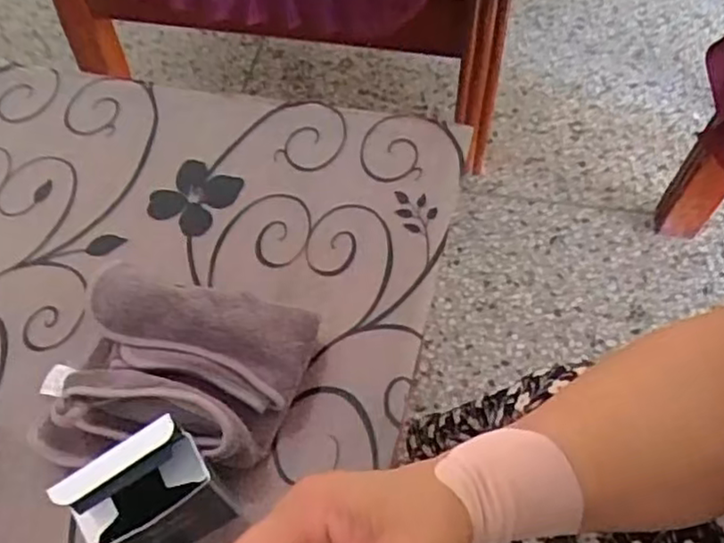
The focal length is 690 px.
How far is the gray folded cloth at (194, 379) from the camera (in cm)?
48.1
